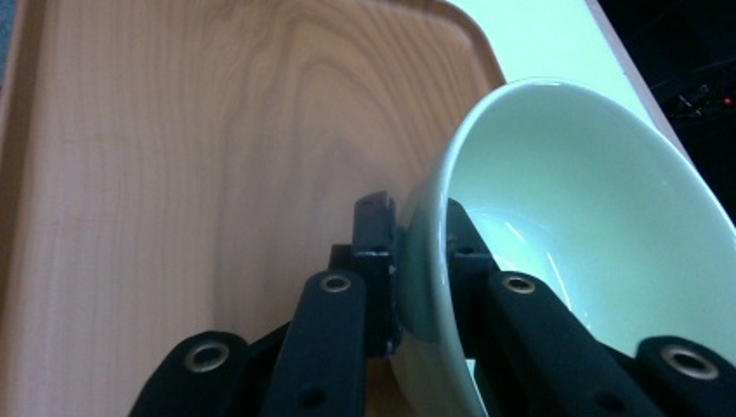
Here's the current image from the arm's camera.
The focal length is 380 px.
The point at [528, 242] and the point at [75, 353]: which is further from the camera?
The point at [528, 242].

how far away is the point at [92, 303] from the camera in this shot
125mm.

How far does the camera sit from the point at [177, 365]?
53mm.

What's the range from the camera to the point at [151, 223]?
143mm.

